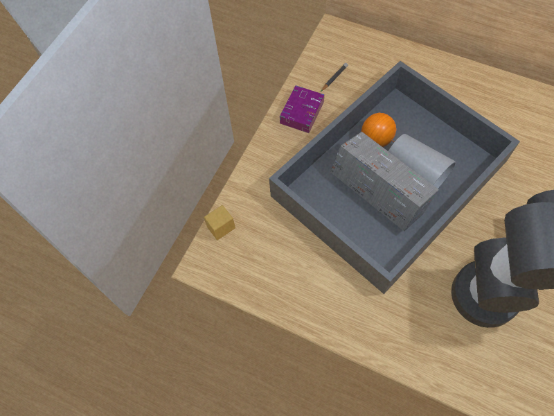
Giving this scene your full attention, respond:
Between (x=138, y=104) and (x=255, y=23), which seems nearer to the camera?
(x=138, y=104)

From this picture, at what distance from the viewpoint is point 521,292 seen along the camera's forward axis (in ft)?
2.766

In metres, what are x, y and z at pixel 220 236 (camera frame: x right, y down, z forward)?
(-0.111, 0.057, 1.066)

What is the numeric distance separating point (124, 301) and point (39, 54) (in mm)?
1105

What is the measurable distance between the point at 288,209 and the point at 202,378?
89.0cm

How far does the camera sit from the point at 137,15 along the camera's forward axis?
1.222 metres

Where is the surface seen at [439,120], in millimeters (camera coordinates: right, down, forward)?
(354, -191, 1178)

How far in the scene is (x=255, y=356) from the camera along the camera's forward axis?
5.792 feet

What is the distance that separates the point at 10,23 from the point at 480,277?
2.400 meters

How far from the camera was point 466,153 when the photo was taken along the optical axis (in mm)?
1139

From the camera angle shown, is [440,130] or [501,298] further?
[440,130]

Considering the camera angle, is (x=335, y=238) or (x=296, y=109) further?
(x=296, y=109)

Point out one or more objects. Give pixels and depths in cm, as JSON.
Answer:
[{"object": "box", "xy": [302, 109], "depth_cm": 117.0}, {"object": "pencil", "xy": [335, 76], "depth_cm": 123.2}, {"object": "block", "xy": [219, 222], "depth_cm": 103.5}]

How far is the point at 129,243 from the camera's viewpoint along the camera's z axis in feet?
5.332

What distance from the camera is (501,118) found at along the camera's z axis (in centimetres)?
117.9

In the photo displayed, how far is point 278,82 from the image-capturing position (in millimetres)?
2259

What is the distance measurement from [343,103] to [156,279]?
1.013m

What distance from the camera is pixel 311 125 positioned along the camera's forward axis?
1.167 metres
